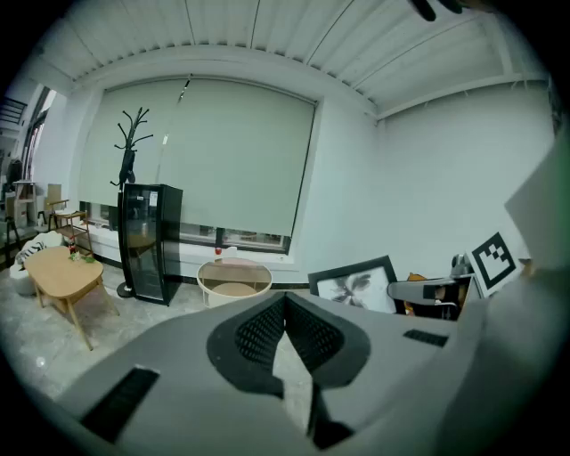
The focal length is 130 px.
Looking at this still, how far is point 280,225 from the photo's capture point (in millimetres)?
1672

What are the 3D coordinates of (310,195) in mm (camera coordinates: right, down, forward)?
(287, -367, 1484)

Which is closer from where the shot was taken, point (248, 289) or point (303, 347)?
point (303, 347)

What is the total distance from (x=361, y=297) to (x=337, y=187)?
1.587 metres

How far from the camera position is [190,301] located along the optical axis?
1084mm

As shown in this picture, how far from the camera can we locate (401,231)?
1.328m

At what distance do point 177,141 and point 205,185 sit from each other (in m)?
0.654

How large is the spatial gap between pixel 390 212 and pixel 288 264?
1.483 m

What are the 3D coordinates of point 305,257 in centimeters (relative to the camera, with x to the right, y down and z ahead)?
(25.9, 37.2, 163.2)

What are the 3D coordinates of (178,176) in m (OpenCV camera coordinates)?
(-1.195, -0.575, 1.229)

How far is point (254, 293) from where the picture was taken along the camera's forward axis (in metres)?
1.211

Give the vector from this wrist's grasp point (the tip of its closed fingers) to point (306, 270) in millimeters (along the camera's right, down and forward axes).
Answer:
(273, 495, 1567)

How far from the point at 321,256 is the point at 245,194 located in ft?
3.936

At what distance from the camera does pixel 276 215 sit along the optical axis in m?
1.633

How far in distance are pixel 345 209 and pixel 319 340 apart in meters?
1.772

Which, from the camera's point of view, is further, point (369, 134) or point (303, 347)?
point (369, 134)

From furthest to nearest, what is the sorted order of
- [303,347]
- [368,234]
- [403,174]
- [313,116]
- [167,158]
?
[368,234]
[313,116]
[403,174]
[167,158]
[303,347]

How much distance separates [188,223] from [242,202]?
683 millimetres

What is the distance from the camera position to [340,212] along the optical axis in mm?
1630

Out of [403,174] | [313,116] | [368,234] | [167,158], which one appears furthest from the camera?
[368,234]

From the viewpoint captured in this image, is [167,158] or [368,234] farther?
[368,234]

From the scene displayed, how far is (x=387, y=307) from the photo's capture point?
0.168m

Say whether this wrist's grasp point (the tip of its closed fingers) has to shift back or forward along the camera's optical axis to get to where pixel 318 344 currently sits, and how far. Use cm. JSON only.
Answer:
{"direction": "back", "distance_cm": 4.4}

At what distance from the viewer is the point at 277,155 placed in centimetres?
149.2

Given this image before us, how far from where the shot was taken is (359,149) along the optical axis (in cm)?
154.3

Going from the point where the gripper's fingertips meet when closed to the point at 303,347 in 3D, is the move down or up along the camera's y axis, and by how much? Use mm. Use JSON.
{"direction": "down", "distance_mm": 34}

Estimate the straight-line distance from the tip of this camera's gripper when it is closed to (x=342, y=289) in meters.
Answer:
0.147
